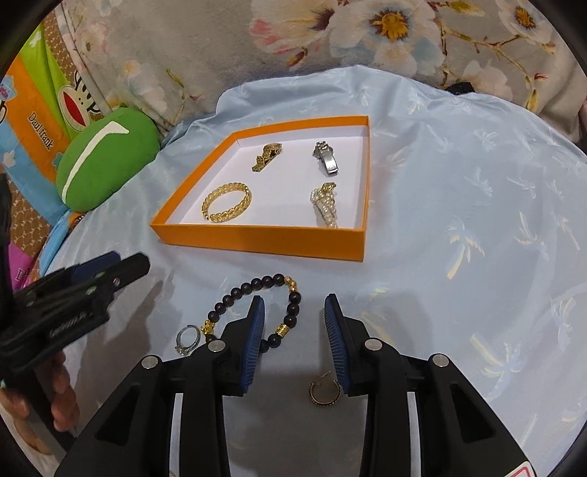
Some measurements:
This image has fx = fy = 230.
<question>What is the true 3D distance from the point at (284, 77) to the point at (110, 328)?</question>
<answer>478 mm</answer>
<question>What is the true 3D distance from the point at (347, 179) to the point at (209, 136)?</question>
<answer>323 mm</answer>
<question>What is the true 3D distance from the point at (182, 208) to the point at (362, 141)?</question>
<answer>237 mm</answer>
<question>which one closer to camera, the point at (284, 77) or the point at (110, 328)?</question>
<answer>the point at (110, 328)</answer>
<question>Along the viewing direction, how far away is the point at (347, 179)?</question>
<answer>215 mm</answer>
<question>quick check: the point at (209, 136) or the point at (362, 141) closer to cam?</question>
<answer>the point at (362, 141)</answer>
